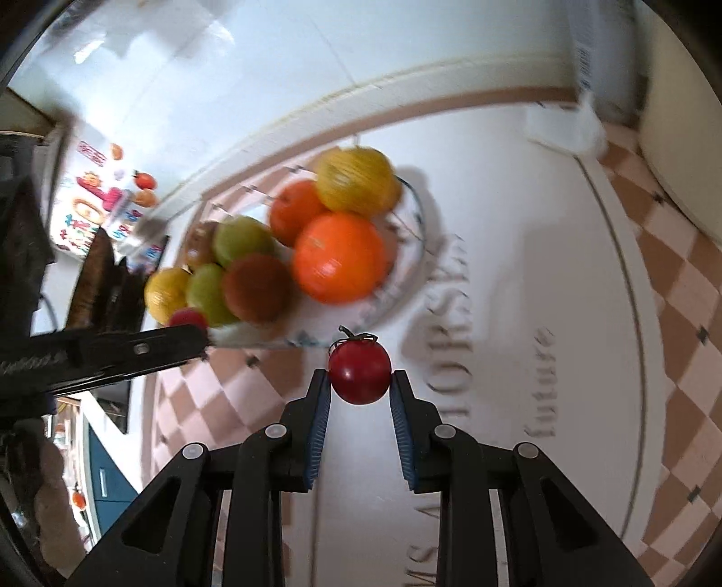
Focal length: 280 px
Need depth of the surface at [506, 176] from the camera.
Options: 3.8 inches | 7.3 inches | 1.9 inches
7.3 inches
Would you say the surface at [419, 290] lies more than 10 inches from where the camera is?
Options: Yes | No
No
Find the depth of the surface at [215, 202].
Options: 62.4 inches | 31.2 inches | 125.0 inches | 15.6 inches
15.6 inches
how far is it the surface at [246, 261] to the surface at [336, 217]
Options: 3.0 inches | 1.1 inches | 0.6 inches | 1.8 inches
3.0 inches
